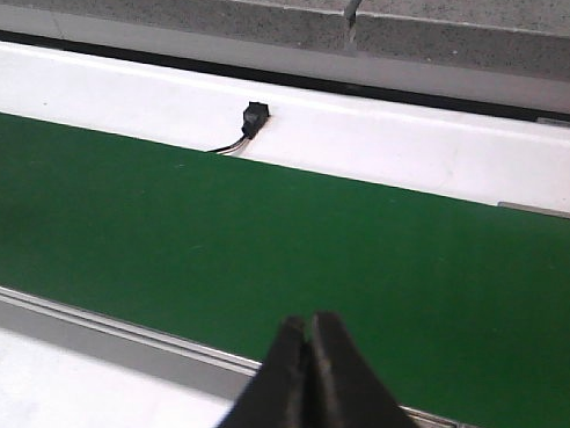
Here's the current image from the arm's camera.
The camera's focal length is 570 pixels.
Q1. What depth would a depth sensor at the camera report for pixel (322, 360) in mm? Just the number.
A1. 93

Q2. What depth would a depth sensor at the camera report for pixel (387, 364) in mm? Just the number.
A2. 309

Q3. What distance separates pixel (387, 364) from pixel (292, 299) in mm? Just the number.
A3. 68

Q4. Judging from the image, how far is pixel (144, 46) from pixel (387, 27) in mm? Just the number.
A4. 290

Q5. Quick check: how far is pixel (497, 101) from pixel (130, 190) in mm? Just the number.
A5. 339

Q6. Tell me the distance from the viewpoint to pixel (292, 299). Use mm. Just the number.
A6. 343

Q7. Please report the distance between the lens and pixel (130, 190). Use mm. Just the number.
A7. 420

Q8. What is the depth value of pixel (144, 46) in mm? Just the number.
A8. 644

